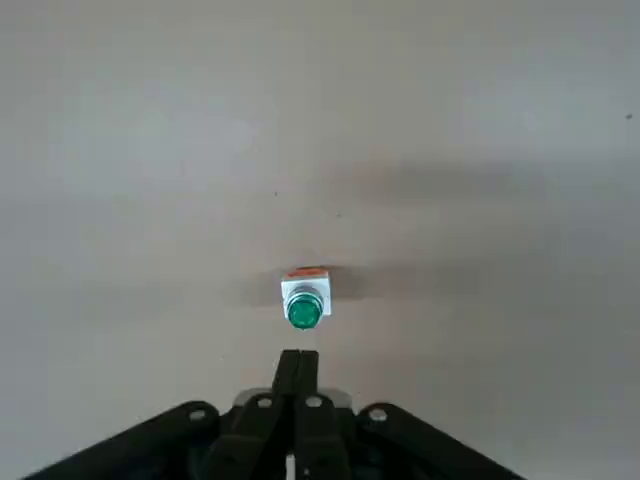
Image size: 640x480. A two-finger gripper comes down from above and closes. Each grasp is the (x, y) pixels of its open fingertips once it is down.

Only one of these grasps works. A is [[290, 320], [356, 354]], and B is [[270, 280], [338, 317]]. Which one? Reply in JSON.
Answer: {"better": "B", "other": "slips"}

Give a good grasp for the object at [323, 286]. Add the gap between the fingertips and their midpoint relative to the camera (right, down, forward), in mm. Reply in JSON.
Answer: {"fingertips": [[290, 338], [320, 258]], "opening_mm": 68, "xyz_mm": [-12, 41, 294]}

